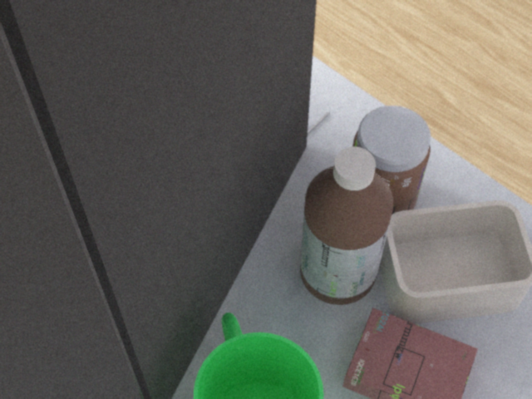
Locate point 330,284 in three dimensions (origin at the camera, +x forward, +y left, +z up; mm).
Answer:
(731, -54, -72)

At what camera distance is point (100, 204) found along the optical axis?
433mm

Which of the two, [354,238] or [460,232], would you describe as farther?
[460,232]

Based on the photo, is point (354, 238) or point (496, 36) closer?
point (354, 238)

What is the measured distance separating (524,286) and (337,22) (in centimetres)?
138.5

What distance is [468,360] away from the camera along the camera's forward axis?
2.324 ft

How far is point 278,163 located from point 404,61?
125.8 centimetres

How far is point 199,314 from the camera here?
702mm

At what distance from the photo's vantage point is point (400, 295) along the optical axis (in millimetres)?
720

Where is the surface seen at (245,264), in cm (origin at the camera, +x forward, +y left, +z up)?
(78.3, 1.8, -5.9)

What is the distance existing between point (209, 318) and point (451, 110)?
1262mm

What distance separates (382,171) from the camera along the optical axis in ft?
2.400

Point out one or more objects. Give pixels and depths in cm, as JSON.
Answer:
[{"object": "bin", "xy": [456, 262], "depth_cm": 78.1}, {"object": "jar", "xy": [396, 150], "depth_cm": 72.3}]

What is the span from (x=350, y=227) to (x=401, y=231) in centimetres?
13.0

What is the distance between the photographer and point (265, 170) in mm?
729

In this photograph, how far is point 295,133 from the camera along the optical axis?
78.2 cm

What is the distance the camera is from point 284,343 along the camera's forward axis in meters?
0.634

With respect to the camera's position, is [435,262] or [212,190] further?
[435,262]
